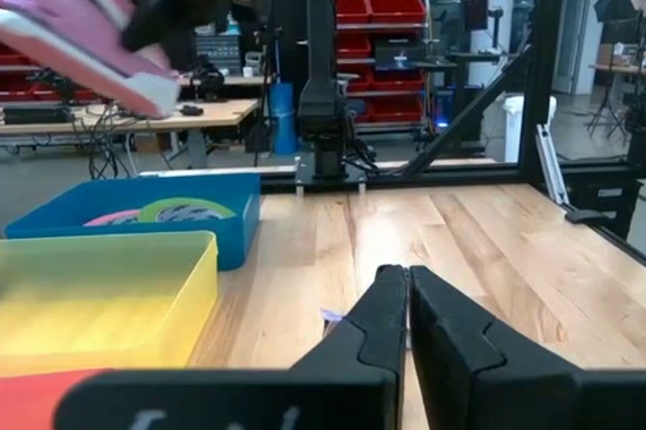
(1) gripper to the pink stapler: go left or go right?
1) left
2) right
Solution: 1)
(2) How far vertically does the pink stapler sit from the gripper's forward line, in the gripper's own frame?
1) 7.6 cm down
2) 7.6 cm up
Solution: 2)
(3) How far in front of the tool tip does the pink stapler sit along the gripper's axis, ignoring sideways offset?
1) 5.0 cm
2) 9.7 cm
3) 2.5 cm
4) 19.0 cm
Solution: 4)
